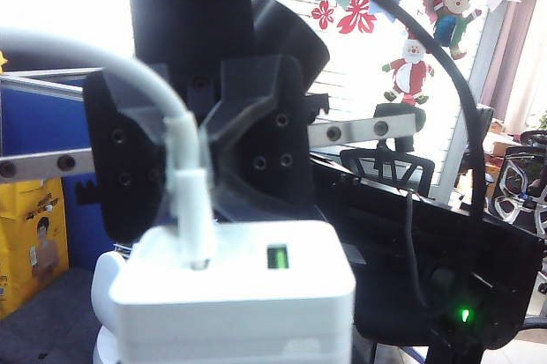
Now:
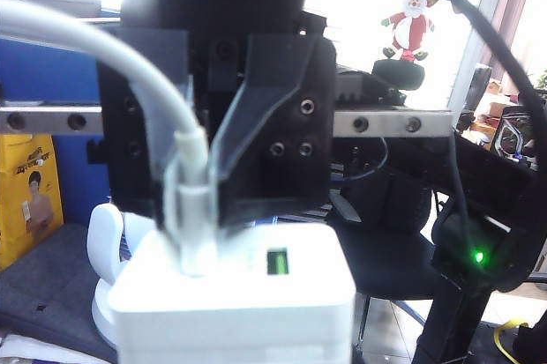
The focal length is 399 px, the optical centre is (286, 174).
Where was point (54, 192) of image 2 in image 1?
[61, 237]
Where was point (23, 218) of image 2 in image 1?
[29, 262]
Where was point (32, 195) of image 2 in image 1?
[39, 240]
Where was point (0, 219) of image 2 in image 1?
[7, 264]
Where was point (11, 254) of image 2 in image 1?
[15, 299]
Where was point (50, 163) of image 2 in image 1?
[59, 208]
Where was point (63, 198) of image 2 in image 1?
[69, 243]
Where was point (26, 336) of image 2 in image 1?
out of view
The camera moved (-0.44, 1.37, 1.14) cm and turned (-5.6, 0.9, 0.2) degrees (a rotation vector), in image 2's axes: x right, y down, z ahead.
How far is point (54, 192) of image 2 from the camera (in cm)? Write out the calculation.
Match in image 1: (61, 237)
Lens distortion: small
Corrected for the turn = (61, 237) rotated by (5.6, -0.9, -0.2) degrees = (55, 199)
Disparity in y = 199 - 192 = 7 px, too small to triangulate
Depth: about 81.2 cm
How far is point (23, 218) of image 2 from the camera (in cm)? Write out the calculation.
Match in image 1: (29, 262)
Lens distortion: small
Corrected for the turn = (29, 262) rotated by (5.6, -0.9, -0.2) degrees = (25, 223)
Disparity in y = 223 - 218 = 5 px, too small to triangulate
Depth: about 72.4 cm
